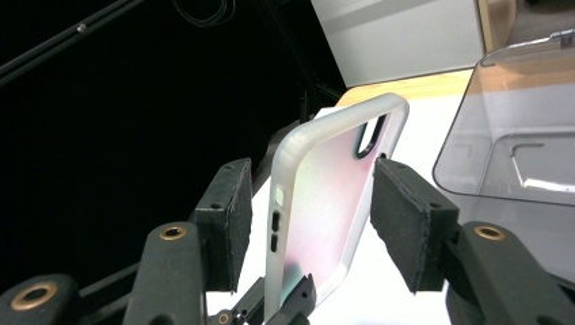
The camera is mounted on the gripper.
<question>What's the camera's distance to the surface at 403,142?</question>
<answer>15.2 inches.</answer>
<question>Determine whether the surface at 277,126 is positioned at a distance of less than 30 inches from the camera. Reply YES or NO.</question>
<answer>NO.</answer>
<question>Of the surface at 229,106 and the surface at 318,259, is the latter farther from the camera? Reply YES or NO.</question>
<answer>NO.</answer>
